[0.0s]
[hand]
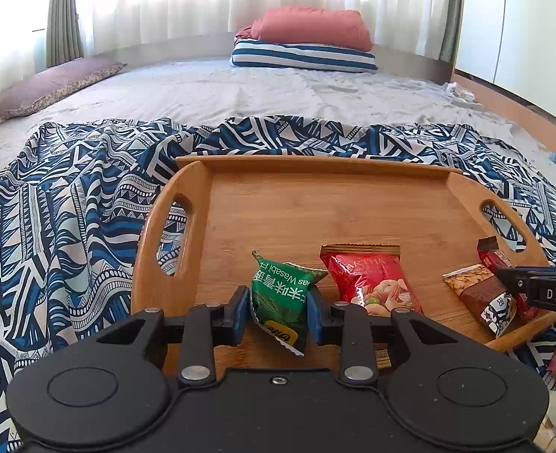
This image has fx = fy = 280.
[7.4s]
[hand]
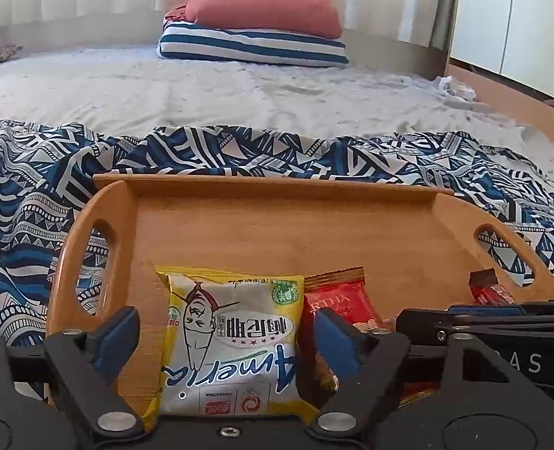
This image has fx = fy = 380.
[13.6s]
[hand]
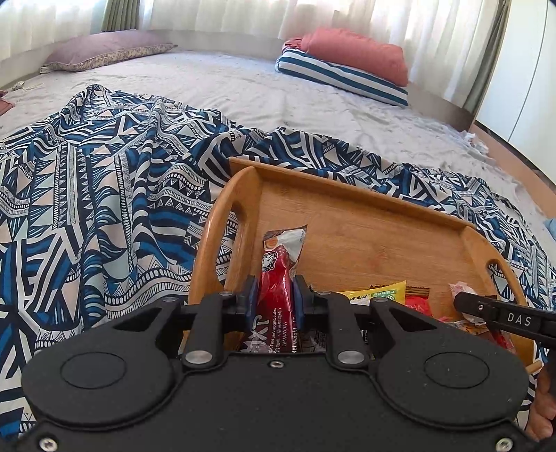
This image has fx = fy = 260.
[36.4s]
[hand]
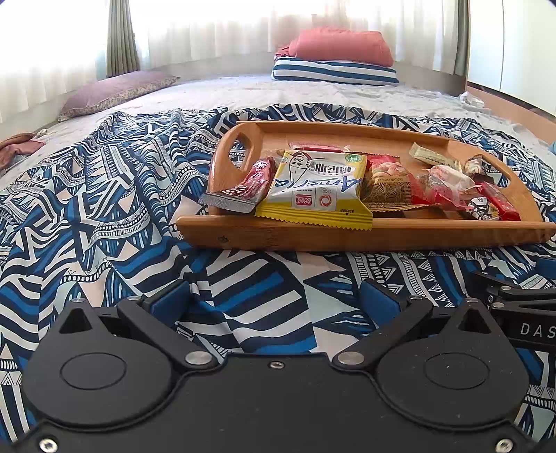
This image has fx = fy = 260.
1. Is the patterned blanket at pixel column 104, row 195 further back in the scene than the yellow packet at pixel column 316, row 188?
yes
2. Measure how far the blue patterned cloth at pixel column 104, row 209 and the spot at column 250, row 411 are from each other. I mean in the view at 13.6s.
204 millimeters
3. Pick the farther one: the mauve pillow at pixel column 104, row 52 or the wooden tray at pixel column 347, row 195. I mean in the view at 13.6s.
the mauve pillow
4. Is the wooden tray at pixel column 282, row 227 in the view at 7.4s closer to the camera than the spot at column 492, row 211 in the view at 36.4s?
no
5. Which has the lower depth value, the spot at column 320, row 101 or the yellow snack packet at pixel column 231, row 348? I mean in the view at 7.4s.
the yellow snack packet at pixel column 231, row 348
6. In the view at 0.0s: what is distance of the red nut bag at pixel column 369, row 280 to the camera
149 millimeters
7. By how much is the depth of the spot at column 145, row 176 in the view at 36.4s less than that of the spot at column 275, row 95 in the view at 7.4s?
522 millimeters
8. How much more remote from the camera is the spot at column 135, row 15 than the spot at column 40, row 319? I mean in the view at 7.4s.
1081 millimeters
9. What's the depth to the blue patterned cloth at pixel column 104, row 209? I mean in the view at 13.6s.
183 millimeters
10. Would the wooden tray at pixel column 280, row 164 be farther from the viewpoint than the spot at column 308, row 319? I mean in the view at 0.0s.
yes
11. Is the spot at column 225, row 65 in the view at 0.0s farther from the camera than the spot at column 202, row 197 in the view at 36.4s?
yes
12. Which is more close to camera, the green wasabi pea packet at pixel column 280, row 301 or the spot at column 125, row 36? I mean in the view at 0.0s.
the green wasabi pea packet at pixel column 280, row 301
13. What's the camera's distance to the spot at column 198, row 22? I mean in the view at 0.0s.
1119 millimeters
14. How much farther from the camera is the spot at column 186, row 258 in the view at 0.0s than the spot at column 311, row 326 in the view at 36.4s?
62 millimeters
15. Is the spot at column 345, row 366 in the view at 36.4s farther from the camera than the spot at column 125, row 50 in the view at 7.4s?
no
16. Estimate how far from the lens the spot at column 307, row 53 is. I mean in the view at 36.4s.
1076 millimeters
